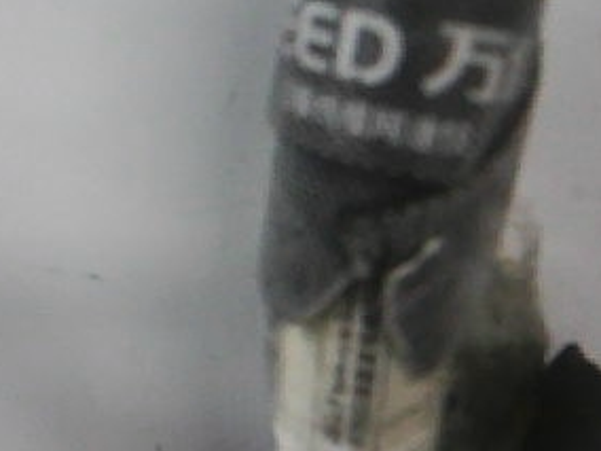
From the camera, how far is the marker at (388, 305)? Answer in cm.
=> The marker at (388, 305) is at a depth of 9.3 centimeters.
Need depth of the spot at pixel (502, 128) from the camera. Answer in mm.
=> The distance between the lens and the spot at pixel (502, 128) is 87 millimeters.
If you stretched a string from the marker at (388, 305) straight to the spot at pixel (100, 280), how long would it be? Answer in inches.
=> The direct distance between the marker at (388, 305) and the spot at pixel (100, 280) works out to 1.9 inches.
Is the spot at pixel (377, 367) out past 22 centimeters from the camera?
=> No
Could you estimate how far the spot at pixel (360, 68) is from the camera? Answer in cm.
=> The spot at pixel (360, 68) has a depth from the camera of 8.4 centimeters.
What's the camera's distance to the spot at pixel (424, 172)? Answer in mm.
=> Looking through the camera, the spot at pixel (424, 172) is about 86 millimeters away.
